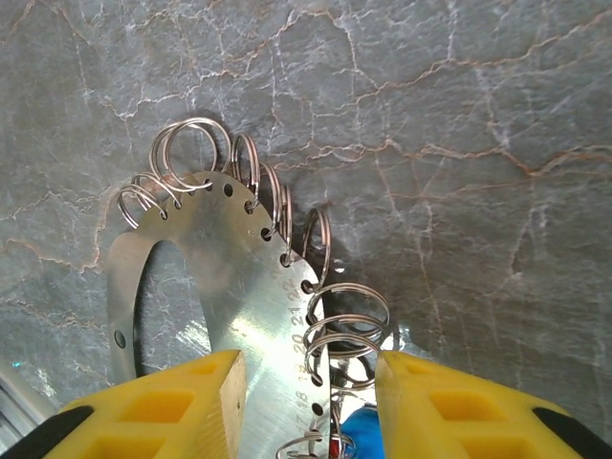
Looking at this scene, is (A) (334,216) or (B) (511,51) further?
(A) (334,216)

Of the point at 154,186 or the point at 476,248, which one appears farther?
the point at 154,186

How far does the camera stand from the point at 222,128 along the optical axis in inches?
4.76

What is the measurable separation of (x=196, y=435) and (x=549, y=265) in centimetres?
7.8

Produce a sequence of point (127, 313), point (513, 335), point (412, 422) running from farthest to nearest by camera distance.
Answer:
point (127, 313) → point (513, 335) → point (412, 422)

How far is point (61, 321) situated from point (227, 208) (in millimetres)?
157

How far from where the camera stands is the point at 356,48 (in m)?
0.094

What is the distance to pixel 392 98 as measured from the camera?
3.62 inches

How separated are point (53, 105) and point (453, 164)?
178 millimetres

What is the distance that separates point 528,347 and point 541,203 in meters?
0.034

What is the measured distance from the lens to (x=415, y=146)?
0.092 metres

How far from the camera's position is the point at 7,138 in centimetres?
20.0

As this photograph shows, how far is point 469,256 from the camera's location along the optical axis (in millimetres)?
90

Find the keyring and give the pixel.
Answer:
(284, 212)

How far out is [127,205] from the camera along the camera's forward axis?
15.6 cm

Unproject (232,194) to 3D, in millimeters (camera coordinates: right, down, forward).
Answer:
(-25, -10, 119)

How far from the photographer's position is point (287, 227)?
111 millimetres

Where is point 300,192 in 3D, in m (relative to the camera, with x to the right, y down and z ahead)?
(-0.003, -0.010, 0.111)
